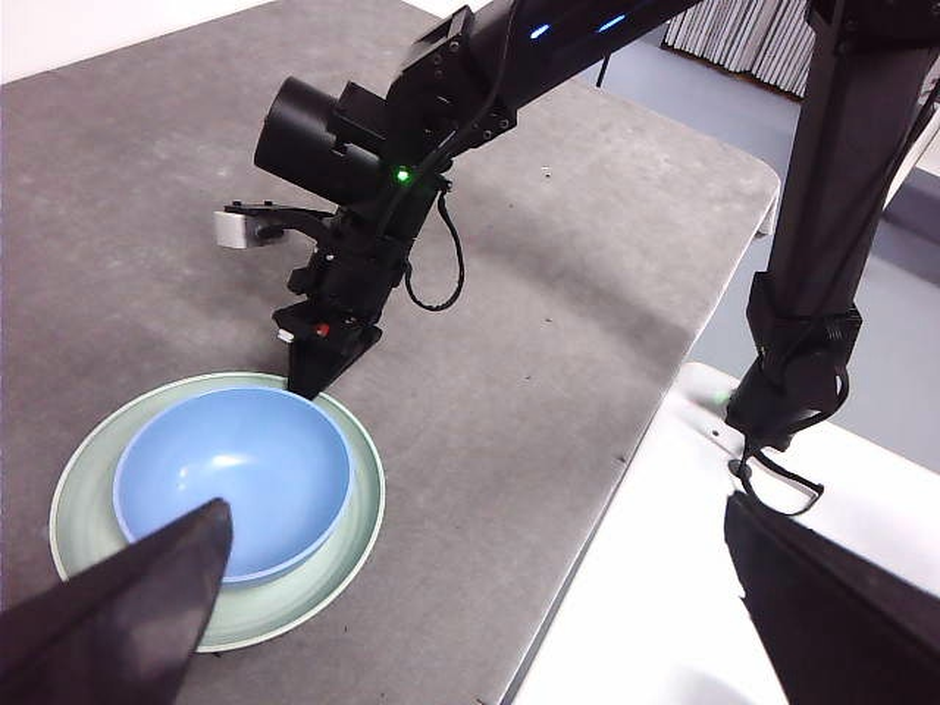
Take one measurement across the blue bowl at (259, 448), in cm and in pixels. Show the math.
Real span ~ 13.7 cm
Edges: (137, 434), (336, 522)
Apparent span = sqrt((336 - 137)**2 + (522 - 434)**2) = 218 px
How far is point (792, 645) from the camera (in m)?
0.10
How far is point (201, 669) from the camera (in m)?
0.39
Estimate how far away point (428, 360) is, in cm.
57.7
